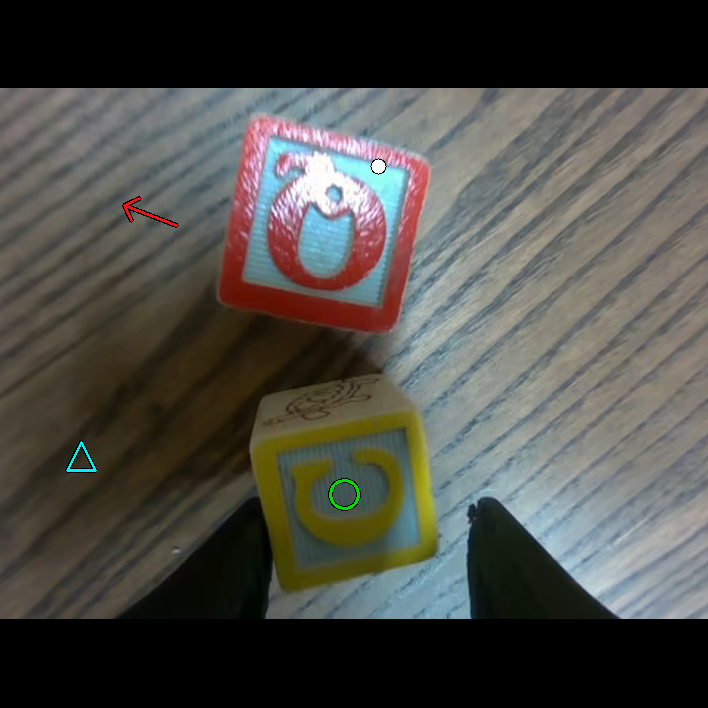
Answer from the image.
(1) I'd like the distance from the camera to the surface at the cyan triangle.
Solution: 0.107 metres
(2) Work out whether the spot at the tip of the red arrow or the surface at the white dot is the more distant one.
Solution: the spot at the tip of the red arrow
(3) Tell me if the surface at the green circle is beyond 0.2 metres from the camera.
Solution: no
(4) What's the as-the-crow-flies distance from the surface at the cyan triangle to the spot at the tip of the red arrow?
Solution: 0.056 metres
